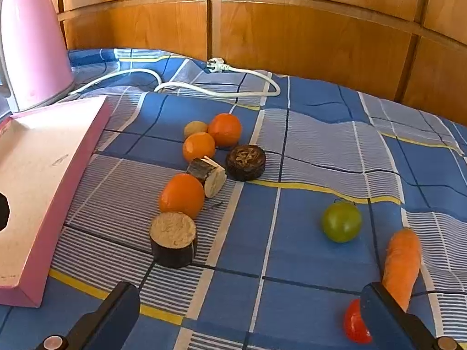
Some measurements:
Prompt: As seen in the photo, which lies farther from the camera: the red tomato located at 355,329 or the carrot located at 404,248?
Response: the carrot

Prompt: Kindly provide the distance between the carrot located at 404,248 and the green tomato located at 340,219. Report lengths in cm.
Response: 5.6 cm

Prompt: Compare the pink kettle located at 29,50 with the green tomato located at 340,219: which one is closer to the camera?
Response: the green tomato

